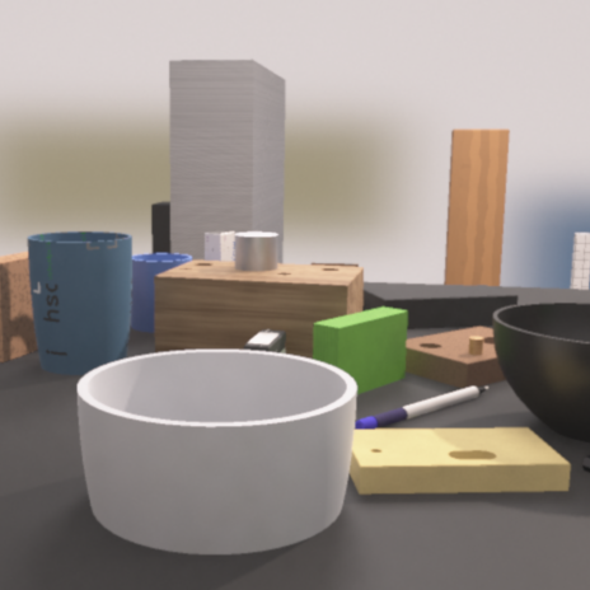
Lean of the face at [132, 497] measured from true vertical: 6 degrees
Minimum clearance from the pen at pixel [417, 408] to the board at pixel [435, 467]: 3.1 centimetres
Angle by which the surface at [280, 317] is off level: 90 degrees
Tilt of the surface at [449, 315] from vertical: 0 degrees
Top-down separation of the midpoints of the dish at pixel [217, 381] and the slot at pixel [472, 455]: 12.9 centimetres
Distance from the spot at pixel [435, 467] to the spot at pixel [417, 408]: 11.9 centimetres
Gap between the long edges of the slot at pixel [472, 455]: 1.3 centimetres
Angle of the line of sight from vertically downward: 80 degrees
